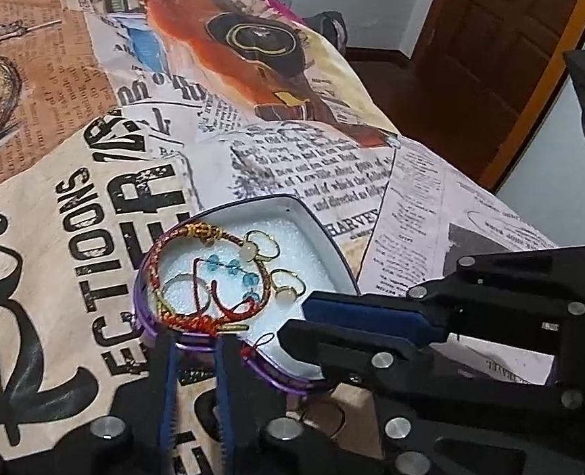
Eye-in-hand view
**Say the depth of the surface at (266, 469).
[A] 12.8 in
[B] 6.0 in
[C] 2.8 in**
C

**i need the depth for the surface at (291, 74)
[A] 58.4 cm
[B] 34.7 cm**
A

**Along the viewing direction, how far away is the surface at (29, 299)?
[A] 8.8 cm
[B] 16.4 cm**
B

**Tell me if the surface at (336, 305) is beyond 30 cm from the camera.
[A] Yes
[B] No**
B

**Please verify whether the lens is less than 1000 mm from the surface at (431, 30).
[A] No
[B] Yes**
A

